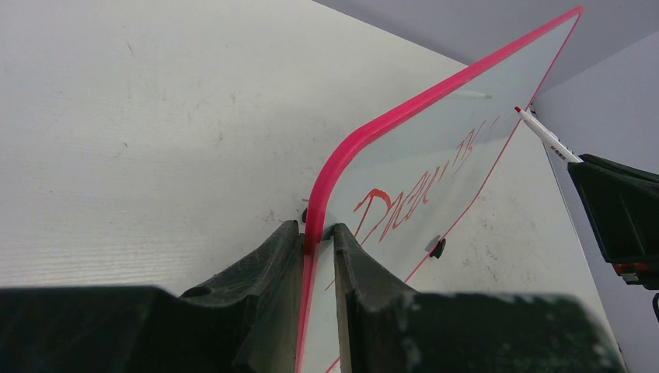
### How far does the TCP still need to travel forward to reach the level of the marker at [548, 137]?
~14 centimeters.

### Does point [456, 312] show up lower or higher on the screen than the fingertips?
Lower.

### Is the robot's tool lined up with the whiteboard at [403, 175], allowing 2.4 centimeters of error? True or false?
False.

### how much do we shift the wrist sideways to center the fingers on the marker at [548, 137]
Right: 19 centimeters.

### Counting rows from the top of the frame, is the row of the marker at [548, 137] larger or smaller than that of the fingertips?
Smaller.

